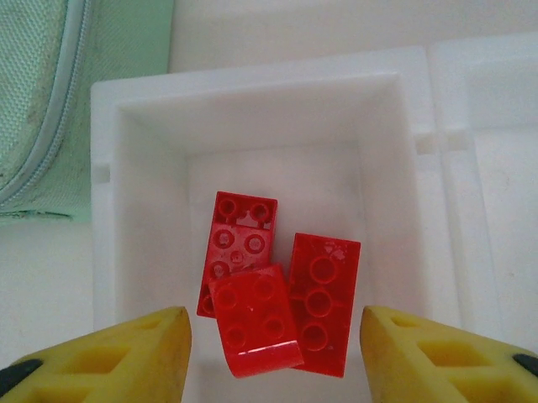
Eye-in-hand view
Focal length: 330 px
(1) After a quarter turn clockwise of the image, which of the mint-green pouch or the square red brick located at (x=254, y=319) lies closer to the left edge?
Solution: the square red brick
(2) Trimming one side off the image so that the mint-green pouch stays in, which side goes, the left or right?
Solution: right
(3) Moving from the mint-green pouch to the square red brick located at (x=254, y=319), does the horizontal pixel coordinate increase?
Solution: yes
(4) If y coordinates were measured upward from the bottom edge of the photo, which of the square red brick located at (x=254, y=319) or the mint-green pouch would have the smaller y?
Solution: the square red brick
